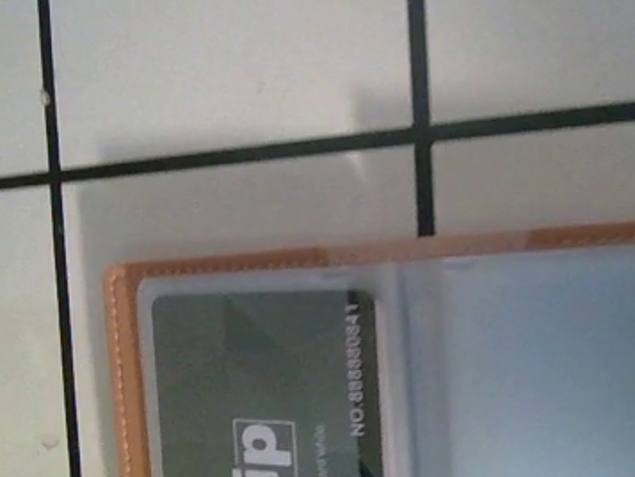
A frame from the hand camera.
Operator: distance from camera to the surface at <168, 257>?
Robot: It's 17.2 cm away.
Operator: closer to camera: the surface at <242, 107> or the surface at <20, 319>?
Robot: Going with the surface at <242, 107>.
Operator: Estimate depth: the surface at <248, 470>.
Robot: 15.5 cm from the camera.
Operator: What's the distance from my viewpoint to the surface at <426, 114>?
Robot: Estimated at 14.5 cm.
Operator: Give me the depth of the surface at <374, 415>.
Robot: It's about 14.3 cm away.
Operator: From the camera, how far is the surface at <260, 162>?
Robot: I'd say 16.2 cm.
